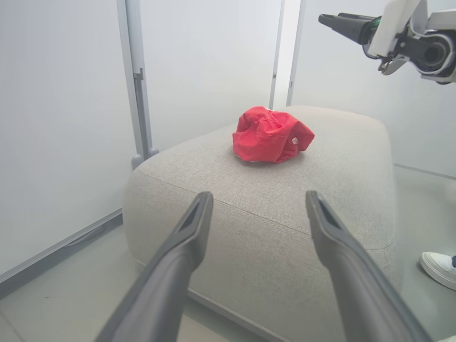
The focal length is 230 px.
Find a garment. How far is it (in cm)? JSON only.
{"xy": [272, 136], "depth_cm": 42.0}
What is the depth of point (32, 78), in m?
0.45
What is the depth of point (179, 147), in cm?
55.4
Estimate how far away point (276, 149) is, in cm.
43.7
